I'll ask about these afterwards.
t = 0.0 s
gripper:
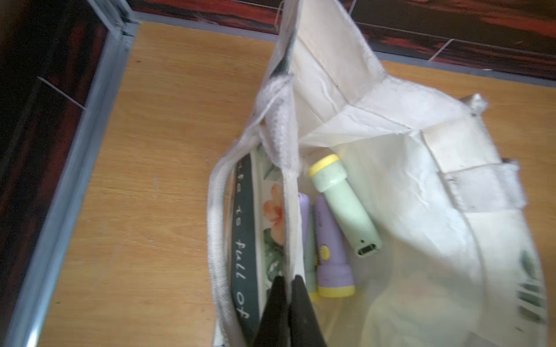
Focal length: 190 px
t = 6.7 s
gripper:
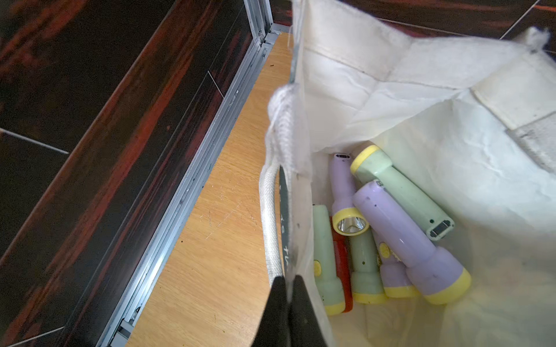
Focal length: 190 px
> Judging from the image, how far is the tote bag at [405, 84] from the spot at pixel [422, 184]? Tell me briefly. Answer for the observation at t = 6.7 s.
Just about 13.3 centimeters.
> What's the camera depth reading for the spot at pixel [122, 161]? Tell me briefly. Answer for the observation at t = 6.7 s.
27.7 centimeters from the camera.
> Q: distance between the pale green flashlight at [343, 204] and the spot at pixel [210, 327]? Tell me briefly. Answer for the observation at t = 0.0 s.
I'd say 24.9 centimeters.
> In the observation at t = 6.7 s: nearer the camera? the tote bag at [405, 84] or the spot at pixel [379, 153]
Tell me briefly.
Should be the tote bag at [405, 84].
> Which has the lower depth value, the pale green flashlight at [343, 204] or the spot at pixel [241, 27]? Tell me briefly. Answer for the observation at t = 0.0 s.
The pale green flashlight at [343, 204] is in front.
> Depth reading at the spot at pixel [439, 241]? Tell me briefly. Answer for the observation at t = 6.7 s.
Roughly 21.1 centimeters from the viewpoint.
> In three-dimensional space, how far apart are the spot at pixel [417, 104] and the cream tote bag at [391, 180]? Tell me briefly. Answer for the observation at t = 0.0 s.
Around 7.7 centimeters, point to point.
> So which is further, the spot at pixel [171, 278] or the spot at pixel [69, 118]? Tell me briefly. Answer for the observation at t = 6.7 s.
I'd go with the spot at pixel [171, 278].
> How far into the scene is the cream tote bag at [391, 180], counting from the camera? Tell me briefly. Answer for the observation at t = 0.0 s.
Looks like 19.0 centimeters.
